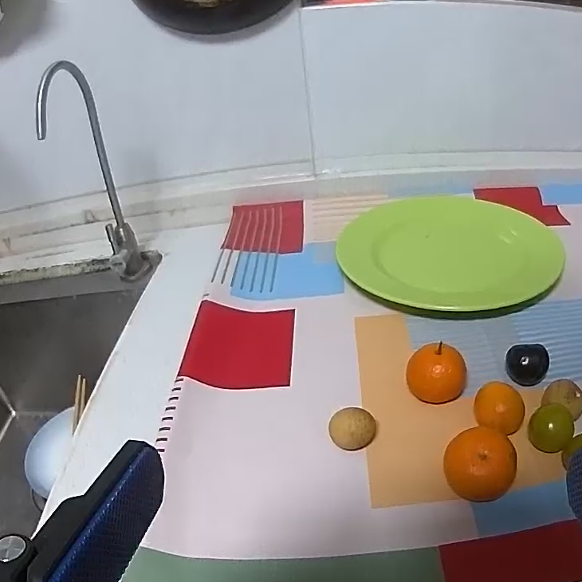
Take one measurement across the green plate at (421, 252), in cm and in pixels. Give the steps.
Real size ~ 21.8 cm
Edges: (336, 253), (564, 253)
Size in pixels = 564 - 336 = 228 px
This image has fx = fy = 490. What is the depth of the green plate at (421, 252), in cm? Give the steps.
Distance from the camera = focal length * real size / size in pixels = 490 * 21.8 / 228 = 46.9 cm
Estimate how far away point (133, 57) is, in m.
0.470
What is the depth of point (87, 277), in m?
0.525
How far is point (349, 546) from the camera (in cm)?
23.8
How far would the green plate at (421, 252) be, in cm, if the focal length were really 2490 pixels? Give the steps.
Distance from the camera = focal length * real size / size in pixels = 2490 * 21.8 / 228 = 238.1 cm
